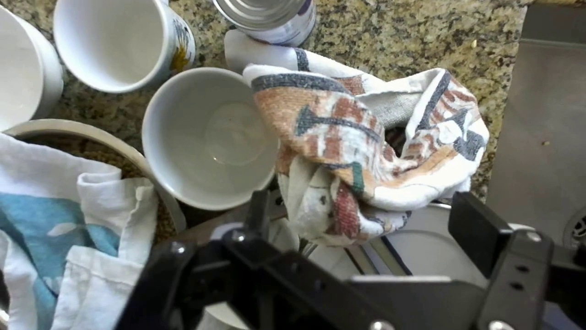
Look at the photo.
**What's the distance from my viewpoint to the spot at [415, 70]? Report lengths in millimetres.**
338 millimetres

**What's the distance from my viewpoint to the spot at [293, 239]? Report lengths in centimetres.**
27.4 centimetres

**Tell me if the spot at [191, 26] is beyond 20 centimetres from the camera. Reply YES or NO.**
YES

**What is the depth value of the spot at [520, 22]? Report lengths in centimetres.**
32.3 centimetres

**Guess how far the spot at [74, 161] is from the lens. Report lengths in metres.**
0.305 metres

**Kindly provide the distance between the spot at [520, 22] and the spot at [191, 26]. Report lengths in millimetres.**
324 millimetres

